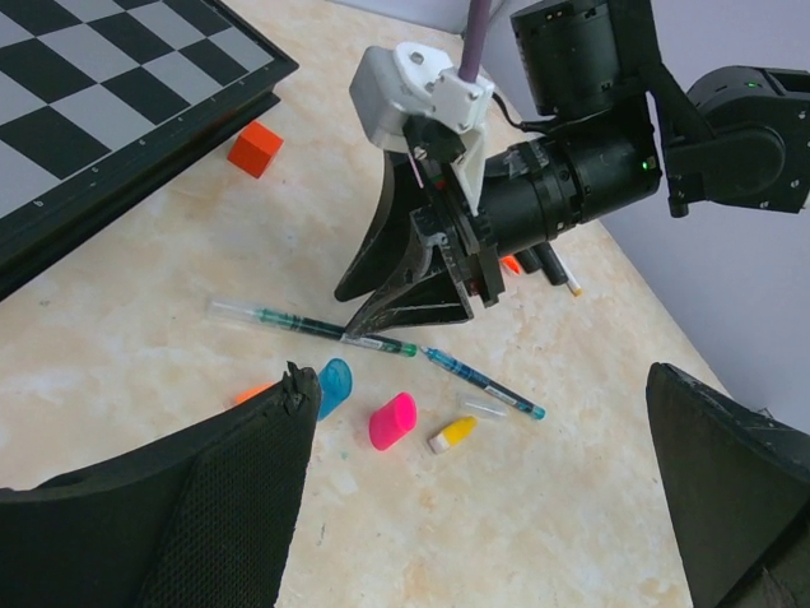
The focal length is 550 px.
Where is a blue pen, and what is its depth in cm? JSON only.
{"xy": [438, 356], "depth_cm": 41.1}
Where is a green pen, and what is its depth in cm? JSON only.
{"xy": [224, 309], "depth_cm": 32.5}
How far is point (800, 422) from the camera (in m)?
0.767
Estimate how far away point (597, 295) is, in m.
0.650
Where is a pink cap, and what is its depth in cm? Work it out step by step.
Pixel: (392, 421)
Opposite edges: (371, 438), (415, 404)
Apparent span = sqrt((415 - 371)^2 + (438 - 404)^2) = 56 px
Real span: about 3.5 cm
Distance = focal length * real span / apparent span = 550 * 3.5 / 56 = 34.4 cm
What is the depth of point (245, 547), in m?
0.102
